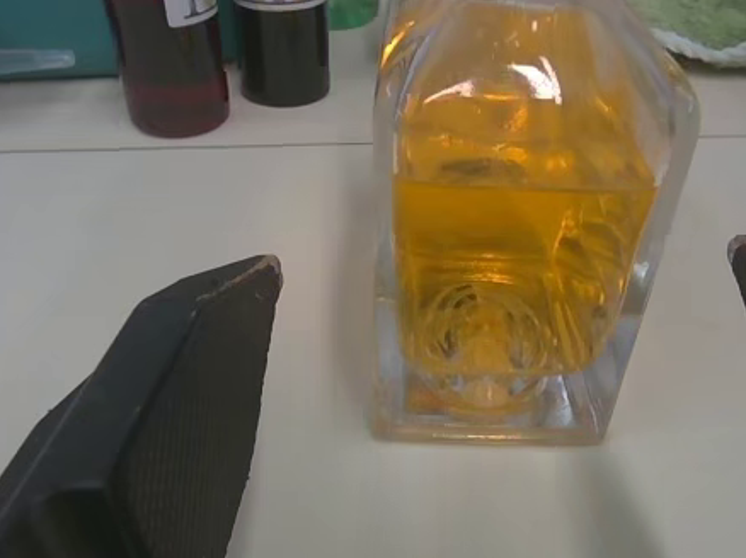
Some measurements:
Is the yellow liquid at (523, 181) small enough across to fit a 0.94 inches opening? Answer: no
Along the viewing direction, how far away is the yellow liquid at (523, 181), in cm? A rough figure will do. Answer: It's about 11 centimetres away.
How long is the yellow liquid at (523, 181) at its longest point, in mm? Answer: 74 millimetres end to end.
